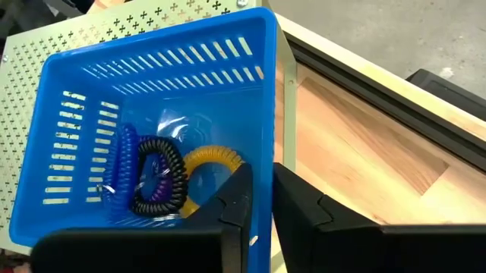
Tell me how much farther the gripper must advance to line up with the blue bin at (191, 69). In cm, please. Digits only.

5.8

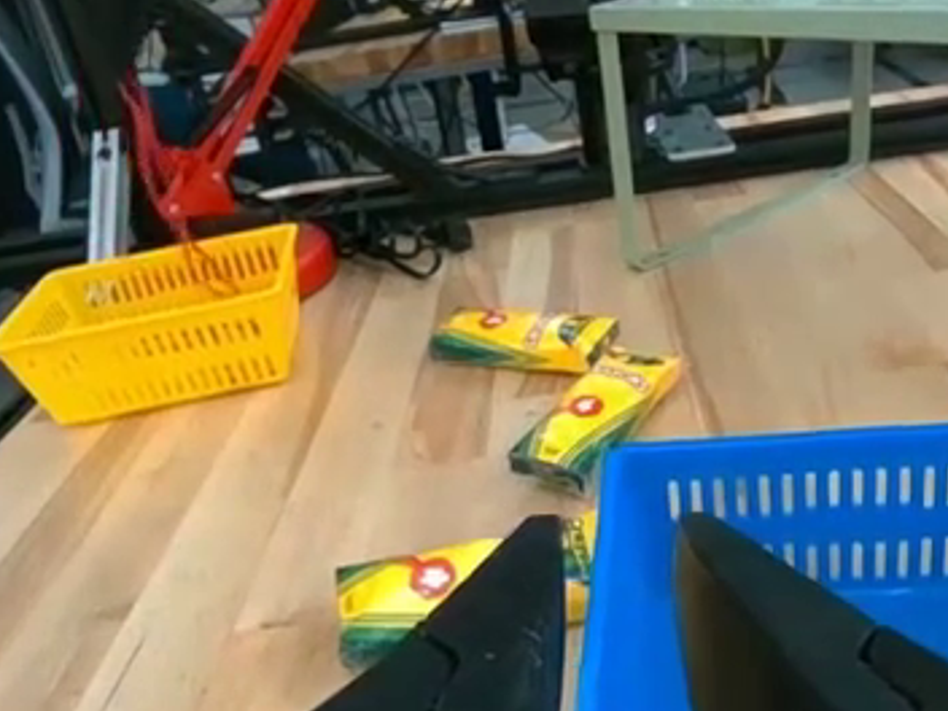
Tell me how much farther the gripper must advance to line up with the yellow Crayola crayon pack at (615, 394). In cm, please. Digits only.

26.2

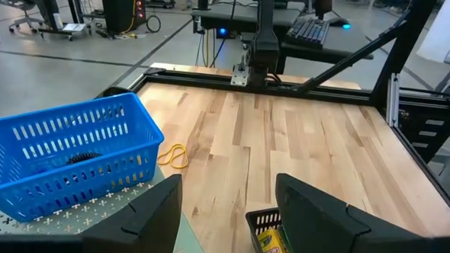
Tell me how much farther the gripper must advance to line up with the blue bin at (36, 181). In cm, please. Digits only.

7.6

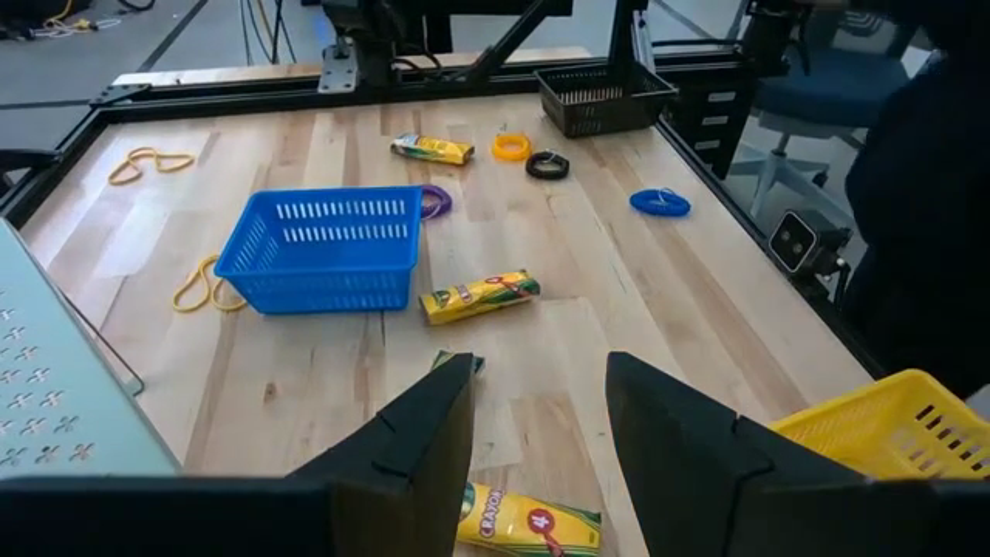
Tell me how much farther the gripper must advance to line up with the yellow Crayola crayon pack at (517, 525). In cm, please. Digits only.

12.0

